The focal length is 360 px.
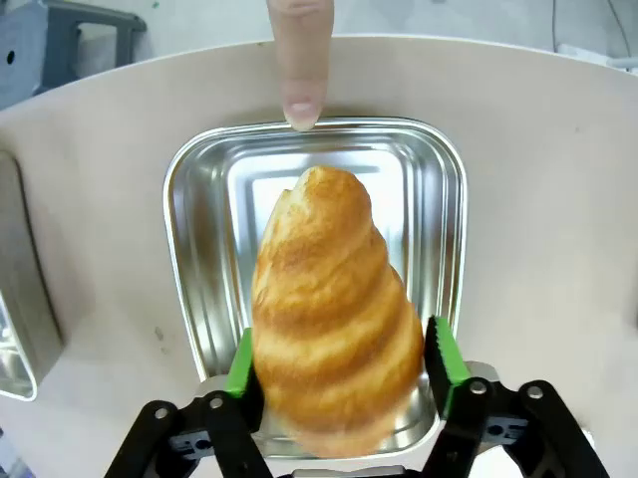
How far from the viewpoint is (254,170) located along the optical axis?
19.1 cm

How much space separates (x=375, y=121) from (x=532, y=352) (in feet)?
0.709

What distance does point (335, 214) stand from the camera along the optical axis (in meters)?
0.104

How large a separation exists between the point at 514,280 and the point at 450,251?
0.312 feet

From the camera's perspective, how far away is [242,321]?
0.216m

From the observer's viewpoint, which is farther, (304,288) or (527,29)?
(527,29)

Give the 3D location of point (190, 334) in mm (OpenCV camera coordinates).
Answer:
(-62, 44, 164)

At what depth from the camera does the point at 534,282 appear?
0.711 ft

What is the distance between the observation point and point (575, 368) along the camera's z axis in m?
0.242

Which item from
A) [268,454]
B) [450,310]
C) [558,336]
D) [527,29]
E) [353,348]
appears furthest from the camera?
[527,29]

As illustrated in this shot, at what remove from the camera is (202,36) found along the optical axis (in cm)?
95.0

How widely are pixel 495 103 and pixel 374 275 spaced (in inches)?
5.68

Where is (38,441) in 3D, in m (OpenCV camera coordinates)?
(-0.332, 0.234, 0.286)

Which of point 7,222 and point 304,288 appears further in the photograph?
point 7,222

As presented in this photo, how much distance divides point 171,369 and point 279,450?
0.100m

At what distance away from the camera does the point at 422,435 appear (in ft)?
0.611

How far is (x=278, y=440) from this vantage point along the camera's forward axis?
19.8cm

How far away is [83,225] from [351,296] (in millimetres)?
197

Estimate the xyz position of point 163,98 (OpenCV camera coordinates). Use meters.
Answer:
(-0.088, -0.083, 0.181)

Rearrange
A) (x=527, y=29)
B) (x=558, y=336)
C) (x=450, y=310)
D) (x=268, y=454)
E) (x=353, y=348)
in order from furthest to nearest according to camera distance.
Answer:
(x=527, y=29), (x=558, y=336), (x=268, y=454), (x=450, y=310), (x=353, y=348)

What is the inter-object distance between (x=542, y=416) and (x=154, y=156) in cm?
21.8

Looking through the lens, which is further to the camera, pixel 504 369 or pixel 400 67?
pixel 504 369

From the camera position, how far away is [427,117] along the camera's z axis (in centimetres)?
18.5
